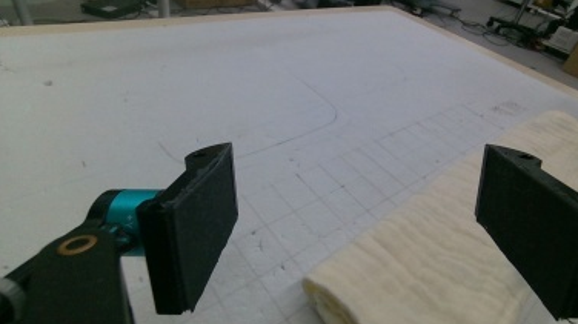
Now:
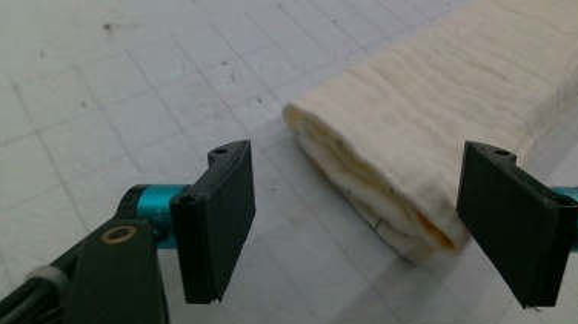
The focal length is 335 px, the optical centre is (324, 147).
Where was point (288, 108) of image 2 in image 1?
[305, 281]
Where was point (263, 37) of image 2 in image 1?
[285, 206]
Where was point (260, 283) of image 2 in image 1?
out of view
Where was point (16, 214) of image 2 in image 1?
out of view
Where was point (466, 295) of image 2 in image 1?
out of view
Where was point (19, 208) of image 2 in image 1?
out of view
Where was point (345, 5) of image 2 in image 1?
[350, 170]
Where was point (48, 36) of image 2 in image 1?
hidden
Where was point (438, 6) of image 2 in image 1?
[429, 164]
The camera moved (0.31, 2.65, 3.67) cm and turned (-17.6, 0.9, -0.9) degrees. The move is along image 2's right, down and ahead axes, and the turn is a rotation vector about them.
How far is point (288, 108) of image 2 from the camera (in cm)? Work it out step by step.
Same point in image 1: (305, 281)
Lens distortion: small
Without the rotation = (305, 281) rotated by (17.6, -0.9, 0.9) degrees = (300, 171)
Disparity in y = 171 − 108 = 63 px
Pixels from centre = 171 − 147 = 24 px
Depth = (focal length × move down − pixels from centre × move ahead) ÷ disparity = (335 × 2.65 − 24 × 3.67) ÷ 63 = (887.75 − 88.08) ÷ 63 = 799.67 ÷ 63 = 12.7 cm
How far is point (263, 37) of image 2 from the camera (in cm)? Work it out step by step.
Same point in image 1: (285, 206)
Lens distortion: small
Without the rotation = (285, 206) rotated by (17.6, -0.9, 0.9) degrees = (280, 102)
Disparity in y = 102 − 37 = 65 px
Pixels from centre = 102 − 147 = -45 px
Depth = (focal length × move down − pixels from centre × move ahead) ÷ disparity = (335 × 2.65 − (-45) × 3.67) ÷ 65 = (887.75 − (-165.15)) ÷ 65 = 1052.9 ÷ 65 = 16.2 cm
